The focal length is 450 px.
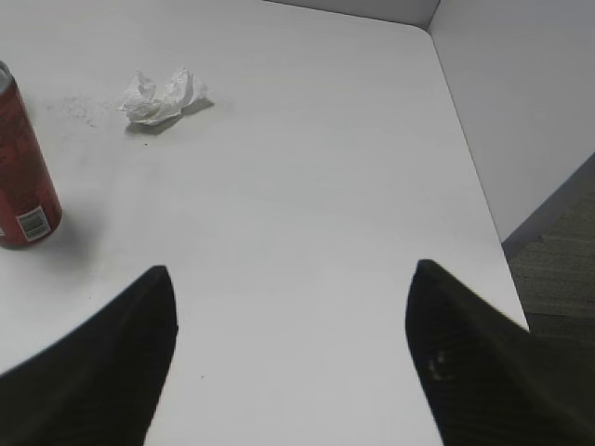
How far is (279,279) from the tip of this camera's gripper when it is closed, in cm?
25.8

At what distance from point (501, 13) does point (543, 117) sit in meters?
0.147

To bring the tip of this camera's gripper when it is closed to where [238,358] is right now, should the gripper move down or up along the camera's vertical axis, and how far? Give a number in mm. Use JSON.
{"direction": "down", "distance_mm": 85}

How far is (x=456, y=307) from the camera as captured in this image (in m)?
0.095

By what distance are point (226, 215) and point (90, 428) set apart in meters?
0.337

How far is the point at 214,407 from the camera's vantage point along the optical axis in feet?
1.015

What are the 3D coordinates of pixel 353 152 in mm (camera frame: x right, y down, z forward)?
(58, -57, 483)

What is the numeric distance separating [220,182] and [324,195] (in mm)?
100

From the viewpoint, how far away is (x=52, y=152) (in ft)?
1.358

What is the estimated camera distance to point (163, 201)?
0.403 metres

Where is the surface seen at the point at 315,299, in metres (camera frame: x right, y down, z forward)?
(0.013, 0.076, 0.371)

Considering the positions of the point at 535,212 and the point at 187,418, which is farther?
the point at 535,212

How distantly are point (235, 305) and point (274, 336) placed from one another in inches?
1.54

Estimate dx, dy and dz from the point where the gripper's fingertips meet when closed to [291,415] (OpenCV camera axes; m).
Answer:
(-0.004, 0.118, 0.194)

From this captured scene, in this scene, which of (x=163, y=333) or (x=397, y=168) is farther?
(x=397, y=168)

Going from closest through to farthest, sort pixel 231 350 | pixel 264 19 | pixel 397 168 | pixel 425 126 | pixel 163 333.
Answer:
pixel 163 333, pixel 231 350, pixel 397 168, pixel 425 126, pixel 264 19

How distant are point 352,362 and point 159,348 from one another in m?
0.264

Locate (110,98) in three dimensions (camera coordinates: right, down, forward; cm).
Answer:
(-19.3, -10.9, 46.8)

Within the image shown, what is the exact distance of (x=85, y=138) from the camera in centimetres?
43.1

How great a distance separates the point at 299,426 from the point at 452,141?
35.2 centimetres

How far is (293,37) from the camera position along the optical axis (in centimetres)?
59.3

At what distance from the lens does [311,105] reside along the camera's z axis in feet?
1.700

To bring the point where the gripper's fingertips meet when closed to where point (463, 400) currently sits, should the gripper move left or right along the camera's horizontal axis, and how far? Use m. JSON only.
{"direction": "right", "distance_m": 0.034}

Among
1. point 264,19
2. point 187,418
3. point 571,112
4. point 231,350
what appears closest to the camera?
point 187,418

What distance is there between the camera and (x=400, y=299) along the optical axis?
1.262ft

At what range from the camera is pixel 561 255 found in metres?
1.287
